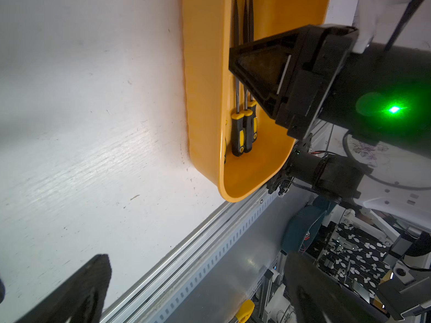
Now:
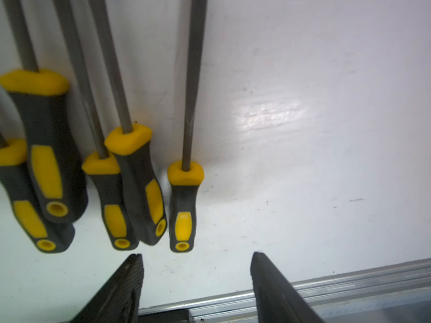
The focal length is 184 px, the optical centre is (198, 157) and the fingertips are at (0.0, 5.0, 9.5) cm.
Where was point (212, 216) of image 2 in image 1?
[20, 261]
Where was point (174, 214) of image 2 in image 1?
out of view
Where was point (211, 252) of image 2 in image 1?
[44, 291]
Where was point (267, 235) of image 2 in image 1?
[88, 250]
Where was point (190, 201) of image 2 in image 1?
out of view
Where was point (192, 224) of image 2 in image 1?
out of view
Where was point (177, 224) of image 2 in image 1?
out of view
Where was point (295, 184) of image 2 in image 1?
[77, 207]
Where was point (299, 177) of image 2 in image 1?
[76, 202]
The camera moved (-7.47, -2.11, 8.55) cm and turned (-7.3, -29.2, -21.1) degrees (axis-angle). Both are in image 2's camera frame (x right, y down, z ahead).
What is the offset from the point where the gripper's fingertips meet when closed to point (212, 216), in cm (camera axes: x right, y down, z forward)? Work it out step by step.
Same point in image 1: (20, 261)
Lens distortion: small
Without the rotation = (20, 261) rotated by (7.3, 29.2, 21.1) degrees = (138, 174)
Disparity in x = 138 - 212 = -74 px
Pixels from centre = 138 - 198 = -60 px
Depth = (focal length * move right - pixels from centre * move ahead) / disparity = (184 * (-7.47) - (-60) * 8.55) / (-74) = (-1374.48 - (-513)) / (-74) = -861.48 / (-74) = 11.6 cm
Right of the camera ≈ 0.9 cm
Down from the camera ≈ 3.4 cm
Offset = (right, down, depth) - fingertips = (0.9, 3.4, 11.6) - (0.0, 5.0, 9.5) = (0.9, -1.6, 2.1) cm
Between the fingers? no
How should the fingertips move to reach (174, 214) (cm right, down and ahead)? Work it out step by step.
Same point in image 1: out of view, so can't triangulate
Depth ≈ 9.5 cm
Right of the camera ≈ -1.2 cm
Down from the camera ≈ 2.8 cm
Offset = (right, down, depth) - fingertips = (-1.2, 2.8, 9.5) - (0.0, 5.0, 9.5) = (-1.2, -2.2, 0.0) cm
Between the fingers? no
